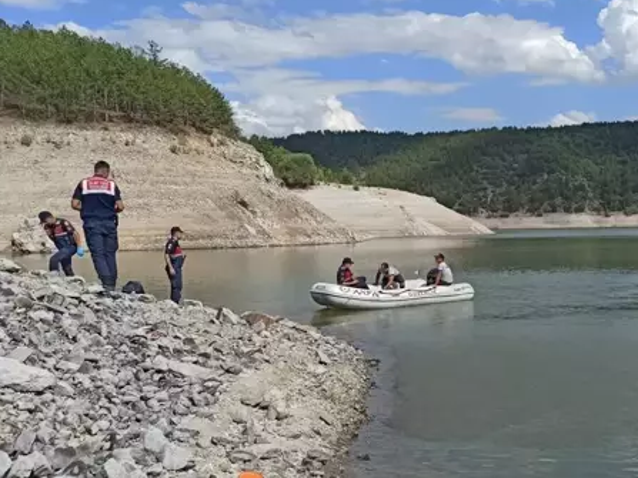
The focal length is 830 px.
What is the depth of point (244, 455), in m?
9.586
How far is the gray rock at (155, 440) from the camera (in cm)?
862.5
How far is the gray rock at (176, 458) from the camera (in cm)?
849.2
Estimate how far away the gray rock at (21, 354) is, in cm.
946.5
